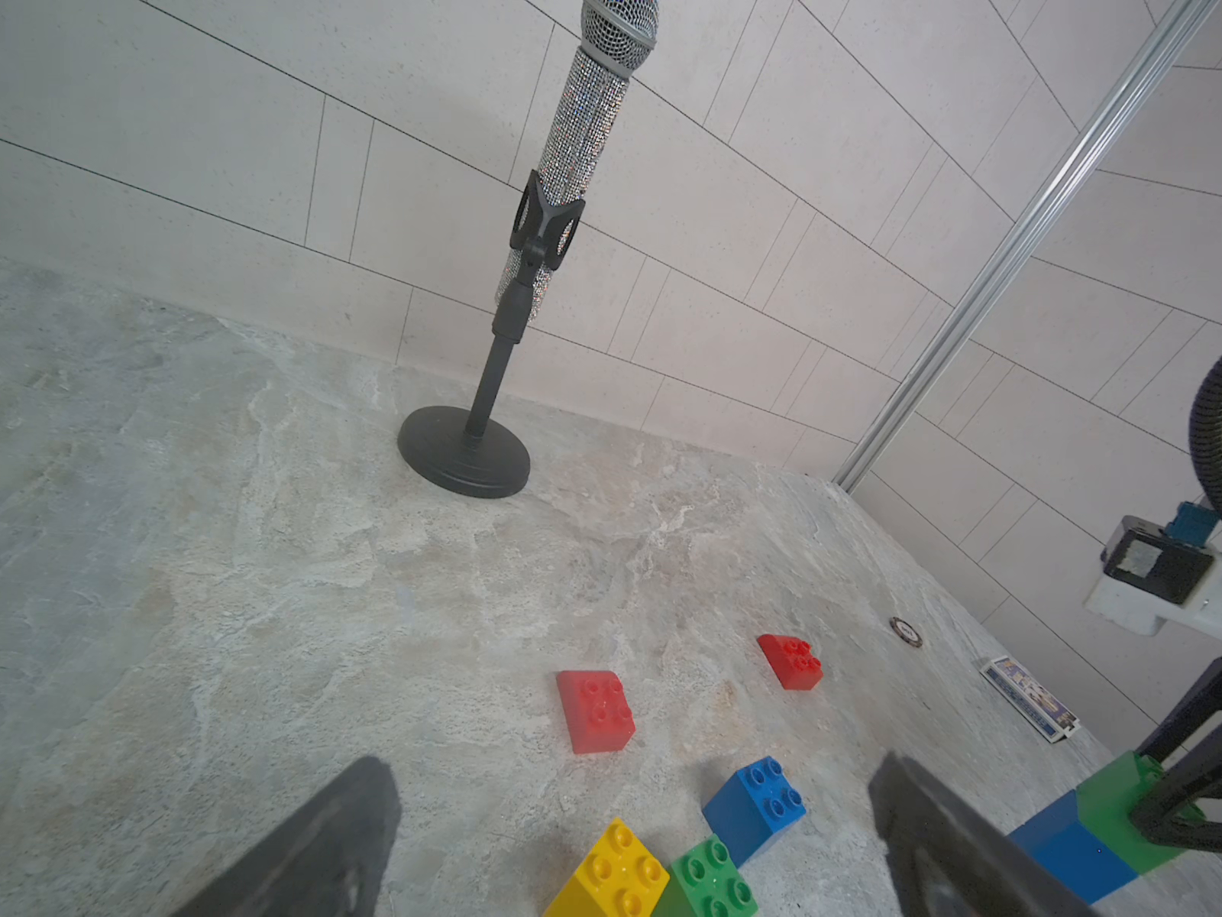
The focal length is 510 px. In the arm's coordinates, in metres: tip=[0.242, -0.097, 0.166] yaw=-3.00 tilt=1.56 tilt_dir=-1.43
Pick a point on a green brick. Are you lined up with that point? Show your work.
Green brick: at (707, 889)
Where the gripper would land if lowered vertically: below the image
Gap right in the image ≈ 0.093 m
Gap up in the image ≈ 0.057 m
Image right, in the arm's axes = (cos(yaw), sin(yaw)) = (cos(-3.00), sin(-3.00)) = (-0.990, -0.141)
Image up, in the arm's axes = (-sin(yaw), cos(yaw)) = (0.141, -0.990)
Move = gap right × image right + gap up × image up = 0.093 × (-0.990, -0.141) + 0.057 × (0.141, -0.990) = (-0.084, -0.070) m
Goal = tip + move = (0.242, -0.097) + (-0.084, -0.070) = (0.158, -0.167) m
Distance to move = √((-0.084)² + (-0.070)²) = 0.109 m
Lined up (within 0.02 m)? 0.109 ≥ 0.02, so no
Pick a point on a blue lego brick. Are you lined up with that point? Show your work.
Blue lego brick: at (753, 810)
Where the gripper would land if lowered vertically: below the image
Gap right in the image ≈ 0.124 m
Gap up in the image ≈ 0.096 m
Image right, in the arm's axes = (cos(yaw), sin(yaw)) = (cos(-3.00), sin(-3.00)) = (-0.990, -0.141)
Image up, in the arm's axes = (-sin(yaw), cos(yaw)) = (0.141, -0.990)
Move = gap right × image right + gap up × image up = 0.124 × (-0.990, -0.141) + 0.096 × (0.141, -0.990) = (-0.109, -0.113) m
Goal = tip + move = (0.242, -0.097) + (-0.109, -0.113) = (0.133, -0.210) m
Distance to move = √((-0.109)² + (-0.113)²) = 0.157 m
Lined up (within 0.02 m)? 0.157 ≥ 0.02, so no
